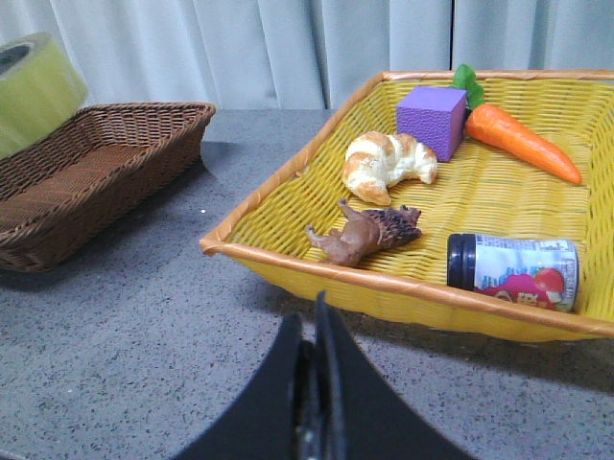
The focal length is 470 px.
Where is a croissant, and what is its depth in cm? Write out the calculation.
Pixel: (384, 165)
Edge pixels: (344, 165), (435, 174)
Apparent span = sqrt((435 - 344)^2 + (174 - 165)^2) = 91 px
Physical span ≈ 9.5 cm
Depth = focal length * physical span / apparent span = 470 * 9.5 / 91 = 49.1 cm
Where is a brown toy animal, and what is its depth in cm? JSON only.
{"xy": [366, 232], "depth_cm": 38.0}
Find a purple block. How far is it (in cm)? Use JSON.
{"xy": [432, 120], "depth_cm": 49.9}
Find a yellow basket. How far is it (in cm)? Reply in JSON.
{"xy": [288, 258], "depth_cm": 31.2}
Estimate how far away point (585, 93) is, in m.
0.519
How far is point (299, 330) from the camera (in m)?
0.102
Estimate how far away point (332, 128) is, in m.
0.515
